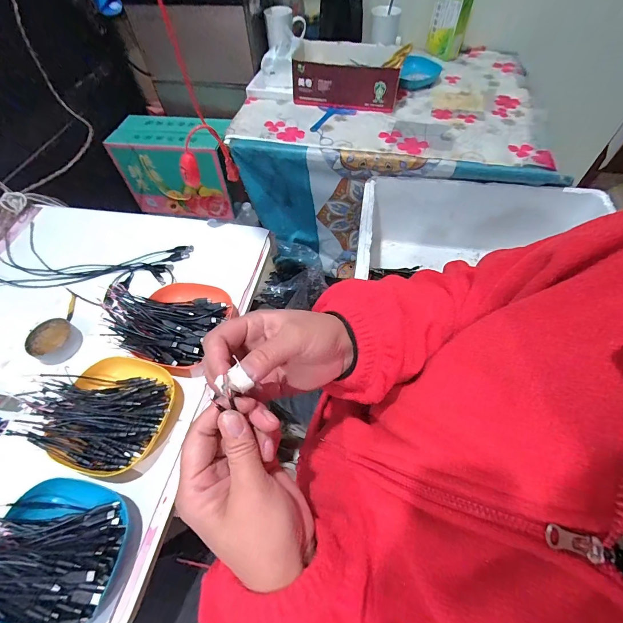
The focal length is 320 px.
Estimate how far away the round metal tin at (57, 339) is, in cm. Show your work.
Opposite edges: (25, 342), (82, 342)
Physical size ≈ 8.6 cm
Apparent size = 82 - 25 = 57 px
Distance = focal length · physical size / apparent size = 320 · 8.6 / 57 = 48.3 cm
